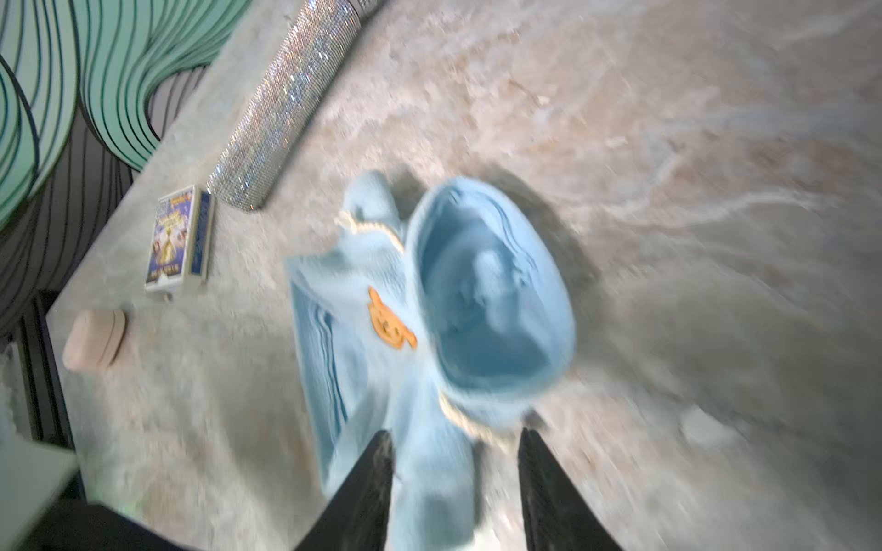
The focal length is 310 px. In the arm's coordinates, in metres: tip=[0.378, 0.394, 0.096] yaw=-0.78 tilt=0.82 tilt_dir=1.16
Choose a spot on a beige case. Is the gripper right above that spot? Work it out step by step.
Beige case: pixel (96, 339)
Where the gripper would land: (491, 420)
Error right in the image ≈ -0.397 m
Error up in the image ≈ 0.047 m
Image right, in the arm's axes = (cos(yaw), sin(yaw)) = (cos(-0.78), sin(-0.78)) = (0.711, -0.703)
Image up, in the arm's axes = (-sin(yaw), cos(yaw)) = (0.703, 0.711)
Move = error right · image right + error up · image up = -0.397 · (0.711, -0.703) + 0.047 · (0.703, 0.711) = (-0.249, 0.313) m
Goal = tip + move = (0.378, 0.394) + (-0.249, 0.313) = (0.129, 0.707) m
Length of the move = √((-0.249)² + 0.313²) = 0.400 m
Lined up (within 0.02 m)? 0.400 ≥ 0.02, so no
